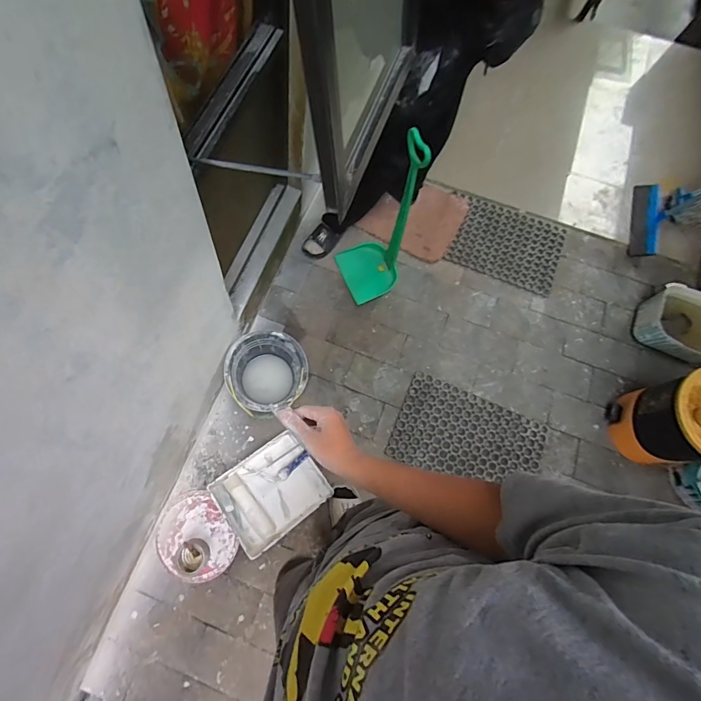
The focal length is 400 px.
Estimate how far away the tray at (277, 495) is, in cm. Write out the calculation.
Opposite edges: (228, 523), (315, 462)
True size ≈ 36.6 cm
Size in the image = sqrt((315 - 228)^2 + (523 - 462)^2) = 106 px
Depth = focal length * true size / size in the image = 400 * 36.6 / 106 = 138.1 cm
